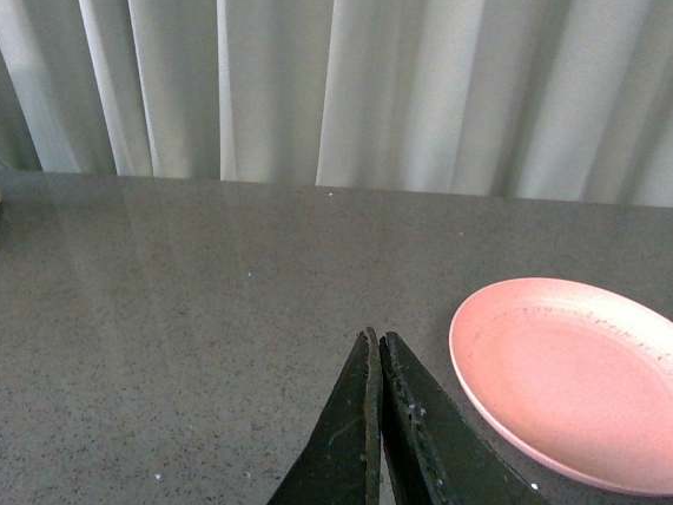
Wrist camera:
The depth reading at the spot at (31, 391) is thirty-eight centimetres.
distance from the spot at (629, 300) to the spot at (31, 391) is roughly fifty-five centimetres
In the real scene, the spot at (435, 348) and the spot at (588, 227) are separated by thirty-five centimetres, point to point.
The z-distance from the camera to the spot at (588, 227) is sixty-four centimetres.
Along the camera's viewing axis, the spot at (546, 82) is sixty-two centimetres out.
